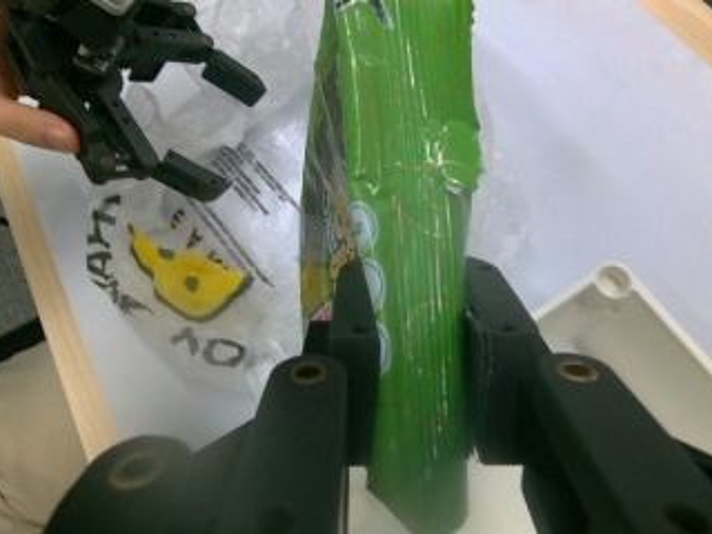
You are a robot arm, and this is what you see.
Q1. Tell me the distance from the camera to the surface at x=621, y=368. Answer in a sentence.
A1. From the lens, the surface at x=621, y=368 is about 27.9 cm away.

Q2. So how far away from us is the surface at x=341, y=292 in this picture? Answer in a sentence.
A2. The surface at x=341, y=292 has a depth from the camera of 9.0 cm.

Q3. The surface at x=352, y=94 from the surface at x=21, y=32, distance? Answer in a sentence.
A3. In the real scene, the surface at x=352, y=94 and the surface at x=21, y=32 are separated by 24.2 cm, point to point.

